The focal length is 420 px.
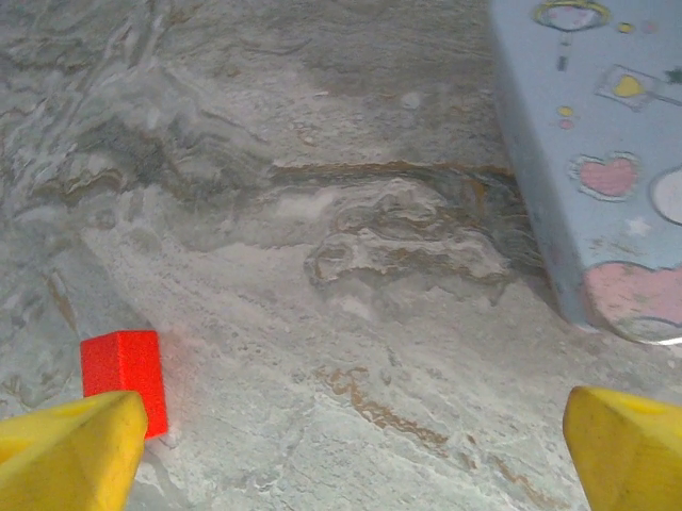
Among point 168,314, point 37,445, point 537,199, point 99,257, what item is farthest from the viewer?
point 99,257

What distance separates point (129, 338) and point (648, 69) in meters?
0.259

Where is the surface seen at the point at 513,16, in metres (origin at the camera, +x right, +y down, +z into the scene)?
(0.057, -0.081, 0.140)

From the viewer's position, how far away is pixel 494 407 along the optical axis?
0.623 feet

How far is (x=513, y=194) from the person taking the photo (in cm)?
20.2

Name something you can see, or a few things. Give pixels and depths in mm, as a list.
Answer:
- pastel tin (597, 160): 123 mm
- small red block (126, 373): 225 mm

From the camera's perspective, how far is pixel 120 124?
294 millimetres

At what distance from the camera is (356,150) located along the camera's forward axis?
23.2 cm

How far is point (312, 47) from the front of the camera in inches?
9.96

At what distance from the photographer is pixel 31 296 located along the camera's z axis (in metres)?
0.294

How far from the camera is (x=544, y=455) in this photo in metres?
0.181

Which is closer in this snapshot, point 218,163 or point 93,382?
point 93,382

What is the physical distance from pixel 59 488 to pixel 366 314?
0.159 m

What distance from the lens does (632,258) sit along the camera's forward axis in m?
0.117

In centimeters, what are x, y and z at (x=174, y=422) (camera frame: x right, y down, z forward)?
(-10.0, 9.6, 24.1)

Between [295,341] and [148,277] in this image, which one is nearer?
[295,341]

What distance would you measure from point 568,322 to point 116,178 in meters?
0.289

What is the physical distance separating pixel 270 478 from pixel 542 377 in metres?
0.146
